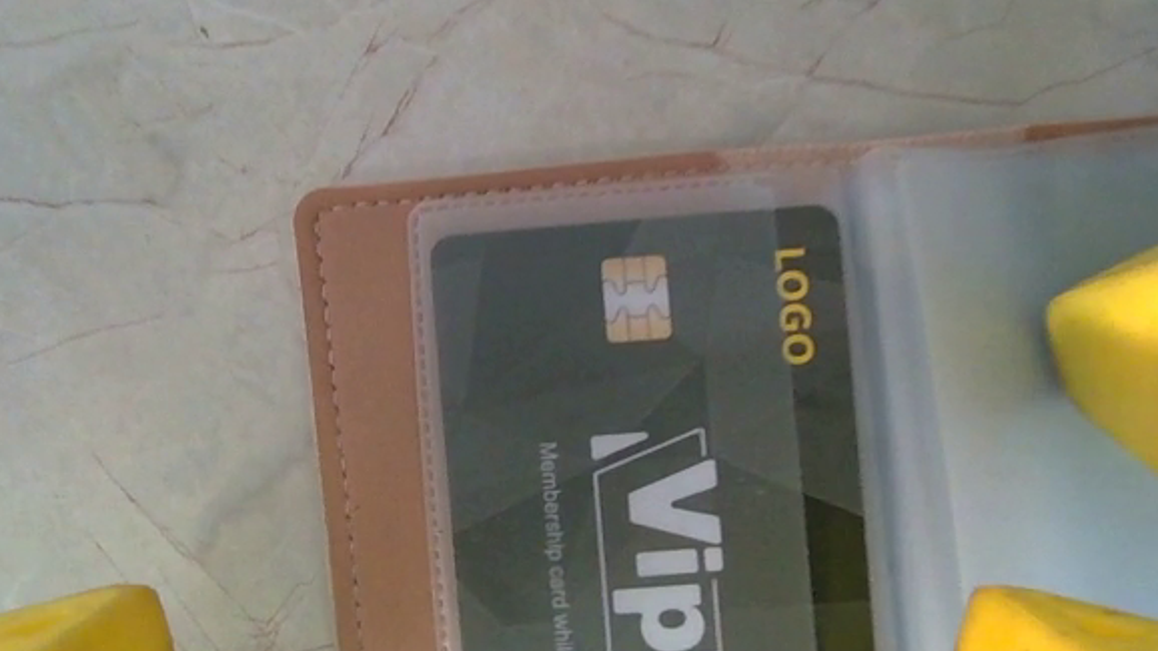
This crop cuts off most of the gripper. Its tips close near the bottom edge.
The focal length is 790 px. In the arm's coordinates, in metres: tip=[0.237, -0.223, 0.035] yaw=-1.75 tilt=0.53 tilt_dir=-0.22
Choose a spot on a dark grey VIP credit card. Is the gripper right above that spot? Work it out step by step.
Dark grey VIP credit card: at (646, 391)
Spot straight below the gripper: (560, 598)
Error right in the image: about 0.012 m
Error up in the image: about 0.029 m
Image right, in the arm's axes = (cos(yaw), sin(yaw)) = (cos(-1.75), sin(-1.75)) = (-0.178, -0.984)
Image up, in the arm's axes = (-sin(yaw), cos(yaw)) = (0.984, -0.178)
Move = error right * image right + error up * image up = 0.012 * (-0.178, -0.984) + 0.029 * (0.984, -0.178) = (0.026, -0.017) m
Goal = tip + move = (0.237, -0.223) + (0.026, -0.017) = (0.263, -0.240) m
Length of the move = sqrt(0.026^2 + (-0.017)^2) = 0.031 m
Lined up (within 0.02 m)? 0.031 >= 0.02, so no
